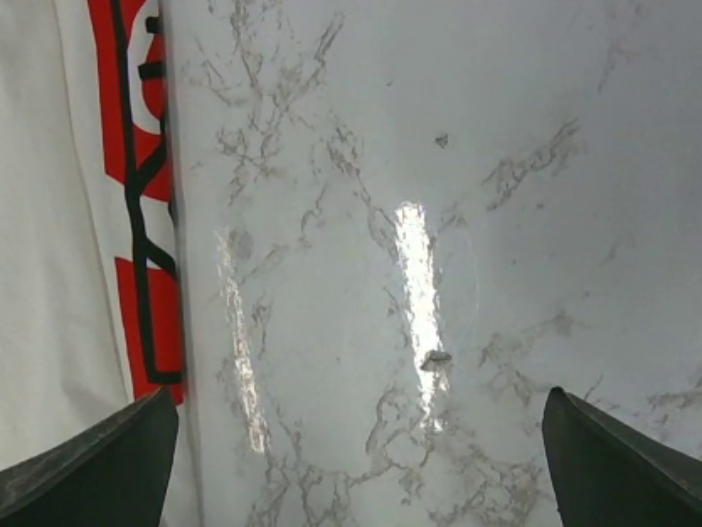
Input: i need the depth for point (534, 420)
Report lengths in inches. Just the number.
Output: 9.3
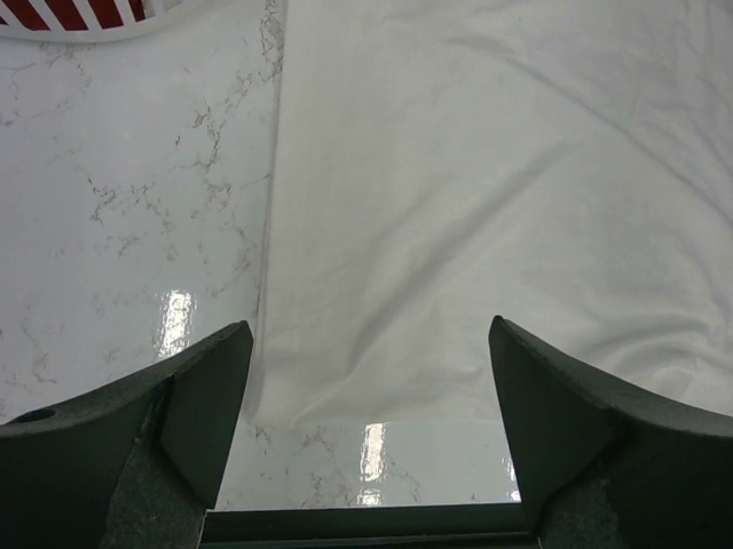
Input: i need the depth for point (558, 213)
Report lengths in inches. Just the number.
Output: 15.9
